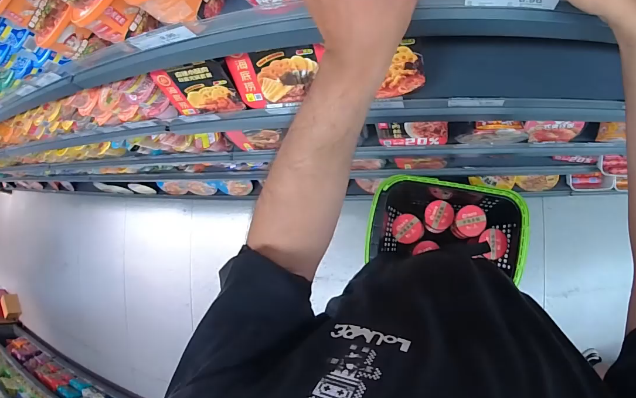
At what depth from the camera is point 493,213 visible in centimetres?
118.0

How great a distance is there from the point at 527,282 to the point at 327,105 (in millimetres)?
1447

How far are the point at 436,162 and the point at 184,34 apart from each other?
3.017 ft

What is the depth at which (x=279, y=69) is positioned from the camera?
61.3cm

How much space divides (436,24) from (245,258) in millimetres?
393

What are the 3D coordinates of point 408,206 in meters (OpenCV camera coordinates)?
(0.362, 0.030, 1.410)

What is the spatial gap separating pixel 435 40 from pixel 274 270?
456 millimetres

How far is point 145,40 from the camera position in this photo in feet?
1.35

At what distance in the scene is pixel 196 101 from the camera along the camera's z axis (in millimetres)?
705

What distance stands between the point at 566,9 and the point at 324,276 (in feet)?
5.08

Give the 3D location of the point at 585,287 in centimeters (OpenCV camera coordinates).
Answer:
(126.8, 47.4, 135.4)

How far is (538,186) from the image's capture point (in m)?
1.26

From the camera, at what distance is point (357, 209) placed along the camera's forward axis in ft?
5.09

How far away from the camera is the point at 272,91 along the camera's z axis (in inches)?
25.77

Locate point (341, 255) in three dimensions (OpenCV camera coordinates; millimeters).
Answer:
(105, 256, 1635)

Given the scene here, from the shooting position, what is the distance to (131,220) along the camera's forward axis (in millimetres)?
2095

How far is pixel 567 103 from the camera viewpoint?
57.2 cm
